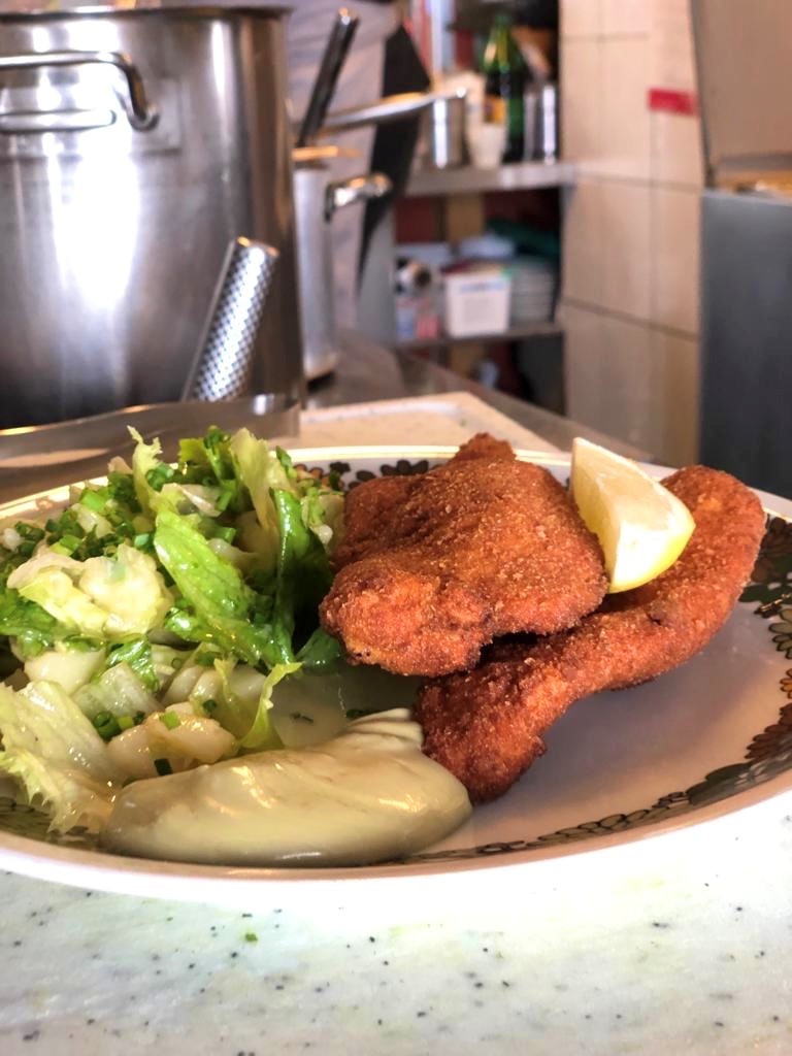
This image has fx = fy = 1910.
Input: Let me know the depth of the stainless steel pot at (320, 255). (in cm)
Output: 202.0 cm.
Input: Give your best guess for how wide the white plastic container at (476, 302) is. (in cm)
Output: 13.6 cm.
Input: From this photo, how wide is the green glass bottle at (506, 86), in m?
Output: 0.080 m.
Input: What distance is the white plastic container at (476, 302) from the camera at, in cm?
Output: 349.4 cm.
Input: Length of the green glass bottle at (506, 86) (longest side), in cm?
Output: 26.7 cm.
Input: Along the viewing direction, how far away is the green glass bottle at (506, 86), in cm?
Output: 348.4 cm.
